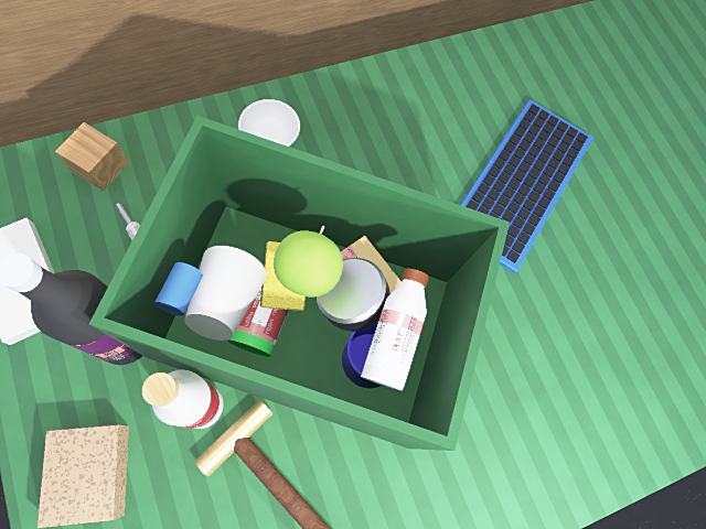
- How far into the scene is the block seen at (93, 155), counting from the camera?
- Around 744 mm.
- How far into the scene is the hammer seen at (258, 465), counting from the camera?
- Around 666 mm.
- How far into the scene is pixel (569, 274), counting from the camera?
- Around 828 mm.
- How far into the scene is pixel (631, 516), counting from the camera?
- Around 1617 mm.
- How far into the scene is the bottle seen at (183, 399), counting from the camera?
- Around 531 mm.
- How far into the scene is the cylinder seen at (179, 289), counting from the camera?
- Around 579 mm.
